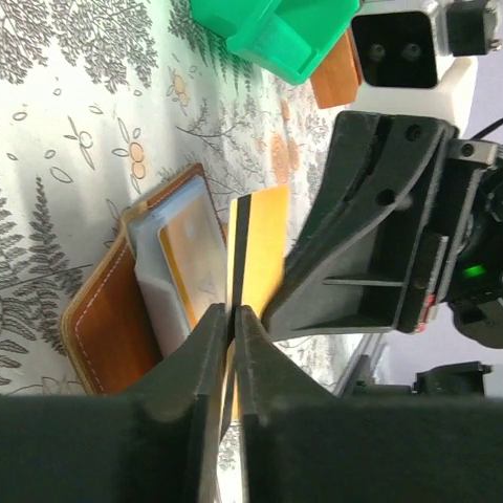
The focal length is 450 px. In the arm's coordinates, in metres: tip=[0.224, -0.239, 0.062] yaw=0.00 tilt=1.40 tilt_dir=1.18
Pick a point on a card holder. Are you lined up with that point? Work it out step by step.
Card holder: at (107, 334)
Where the gripper would land if lowered vertically: (123, 320)
Gap right in the picture ≈ -0.008 m
Gap up in the picture ≈ -0.006 m
Picture right, in the arm's axes = (cos(yaw), sin(yaw)) = (cos(0.00), sin(0.00)) = (1.000, 0.000)
Picture up, in the arm's axes = (-sin(yaw), cos(yaw)) = (0.000, 1.000)
Move = gap right × picture right + gap up × picture up = -0.008 × (1.000, 0.000) + (-0.006) × (0.000, 1.000) = (-0.008, -0.006) m
Target = tip + move = (0.224, -0.239) + (-0.008, -0.006) = (0.216, -0.245) m
Length of the move = √((-0.008)² + (-0.006)²) = 0.010 m
Lined up (within 0.02 m)? 0.010 < 0.02, so yes
